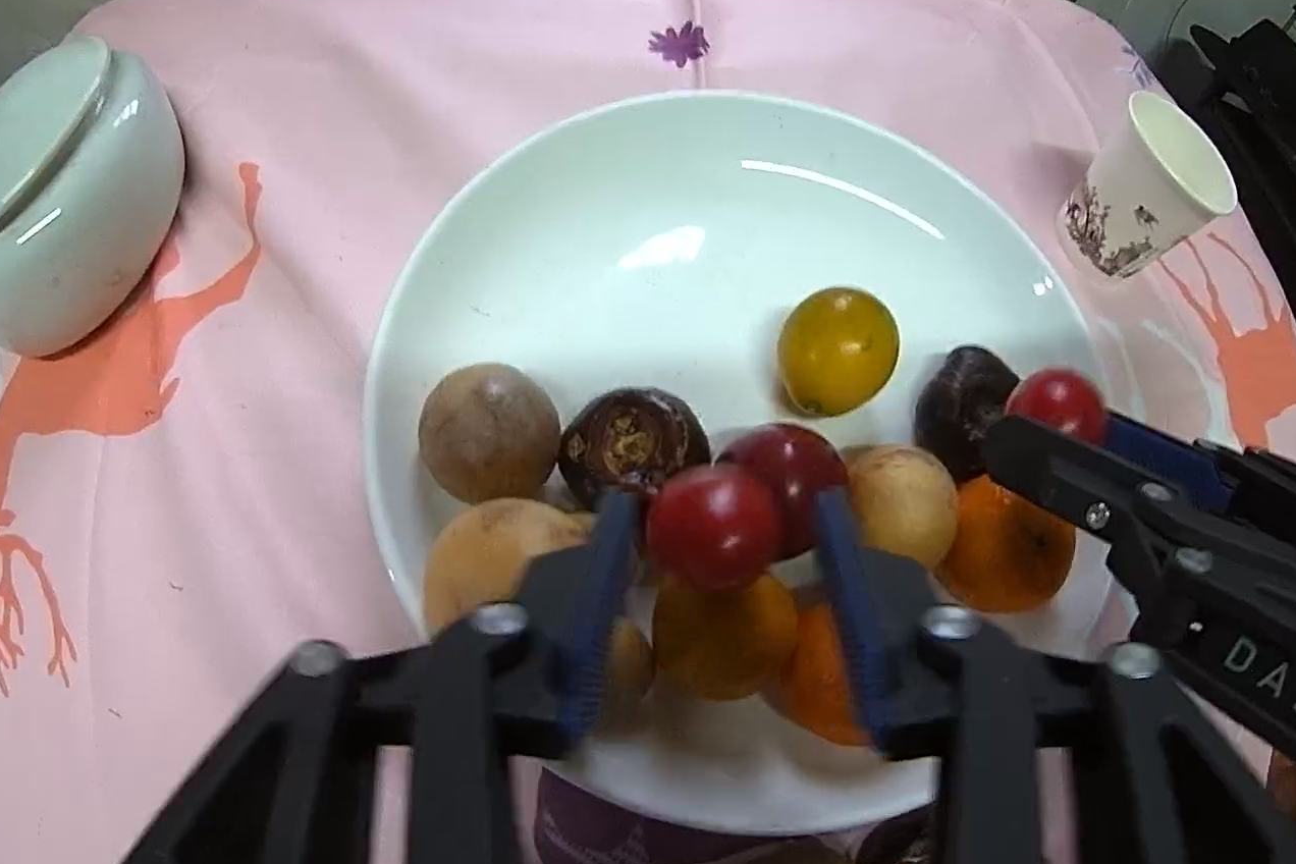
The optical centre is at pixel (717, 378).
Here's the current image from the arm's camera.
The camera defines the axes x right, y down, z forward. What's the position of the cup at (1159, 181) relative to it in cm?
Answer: 18.8, -7.0, 21.4
